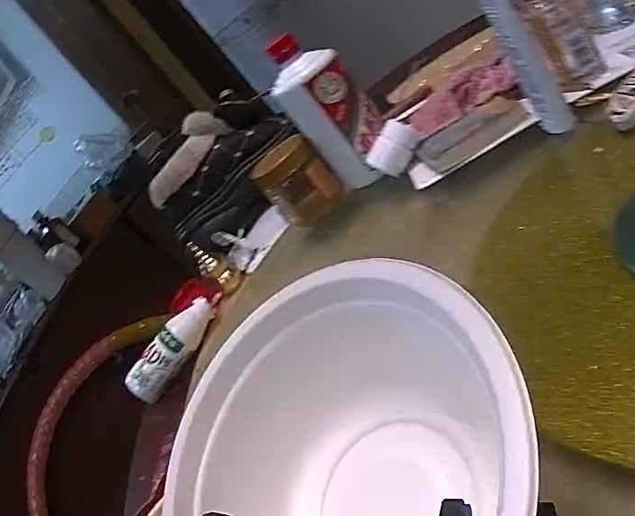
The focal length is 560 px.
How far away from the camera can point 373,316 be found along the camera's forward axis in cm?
17.1

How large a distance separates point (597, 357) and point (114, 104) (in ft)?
5.959

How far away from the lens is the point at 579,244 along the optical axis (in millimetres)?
339

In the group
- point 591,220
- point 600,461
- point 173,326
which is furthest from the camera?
point 173,326

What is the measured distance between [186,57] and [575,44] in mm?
1611

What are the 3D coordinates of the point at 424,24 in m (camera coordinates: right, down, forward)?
(0.292, -0.768, 1.697)

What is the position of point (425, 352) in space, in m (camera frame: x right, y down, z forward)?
(0.031, 0.027, 0.159)

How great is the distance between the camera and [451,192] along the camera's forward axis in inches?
21.01

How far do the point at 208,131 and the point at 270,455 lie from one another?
675 millimetres

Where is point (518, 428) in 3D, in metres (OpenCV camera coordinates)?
(0.041, 0.035, 0.105)

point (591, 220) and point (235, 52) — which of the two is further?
point (235, 52)

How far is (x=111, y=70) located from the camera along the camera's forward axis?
1.684 meters

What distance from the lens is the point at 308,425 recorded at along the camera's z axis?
0.602ft

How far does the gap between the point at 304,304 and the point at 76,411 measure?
123.0 centimetres

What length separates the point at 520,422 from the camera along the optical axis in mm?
106

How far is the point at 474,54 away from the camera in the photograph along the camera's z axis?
31.37 inches

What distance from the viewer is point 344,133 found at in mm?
575

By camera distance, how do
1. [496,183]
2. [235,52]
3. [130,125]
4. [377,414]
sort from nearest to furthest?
[377,414] < [496,183] < [130,125] < [235,52]

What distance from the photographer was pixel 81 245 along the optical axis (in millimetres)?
1436

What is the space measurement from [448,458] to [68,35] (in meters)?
1.917

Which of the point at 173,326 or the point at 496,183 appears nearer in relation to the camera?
the point at 496,183

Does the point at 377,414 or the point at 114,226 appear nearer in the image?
the point at 377,414

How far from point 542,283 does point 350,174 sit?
30.8 centimetres
